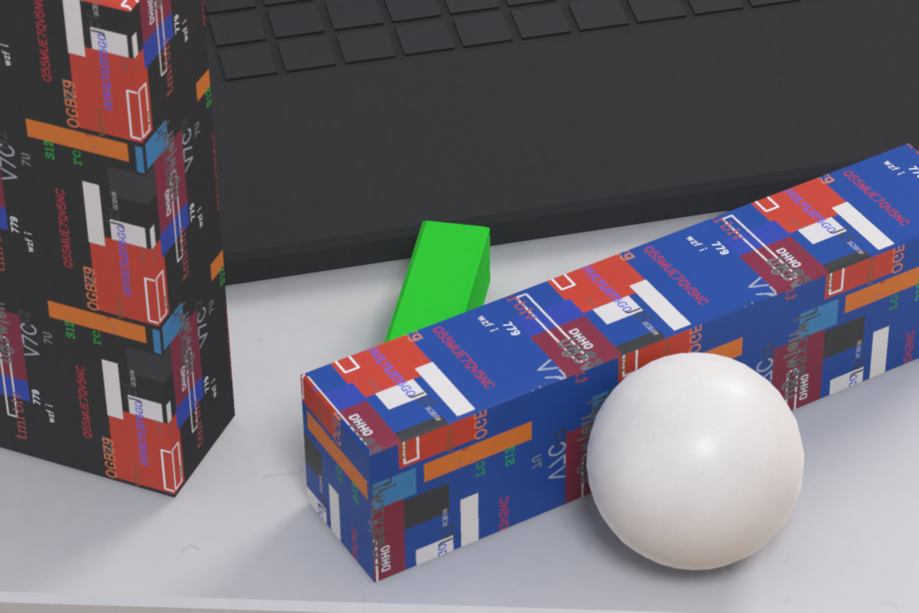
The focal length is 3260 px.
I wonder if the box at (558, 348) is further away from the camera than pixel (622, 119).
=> no
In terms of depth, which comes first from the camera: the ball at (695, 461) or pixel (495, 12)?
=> ball at (695, 461)
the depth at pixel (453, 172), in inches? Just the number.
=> 38.6
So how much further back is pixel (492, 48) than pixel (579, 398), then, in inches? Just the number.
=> 6.7
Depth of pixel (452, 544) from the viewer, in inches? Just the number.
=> 34.2
